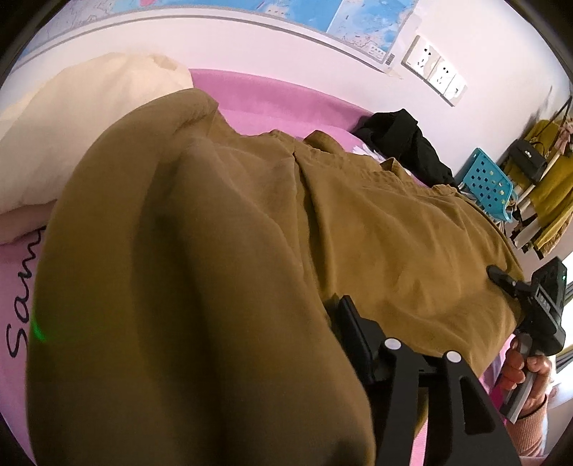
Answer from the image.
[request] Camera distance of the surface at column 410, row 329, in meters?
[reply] Approximately 0.115 m.
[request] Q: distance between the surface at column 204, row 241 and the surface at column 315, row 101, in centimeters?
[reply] Best guess: 37.8 cm.
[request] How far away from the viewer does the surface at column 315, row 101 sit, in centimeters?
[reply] About 33.0 cm.
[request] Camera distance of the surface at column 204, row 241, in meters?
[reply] 0.064 m or so.
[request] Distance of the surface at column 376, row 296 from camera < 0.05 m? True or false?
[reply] false
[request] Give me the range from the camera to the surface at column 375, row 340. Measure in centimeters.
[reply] 7.6 cm from the camera.
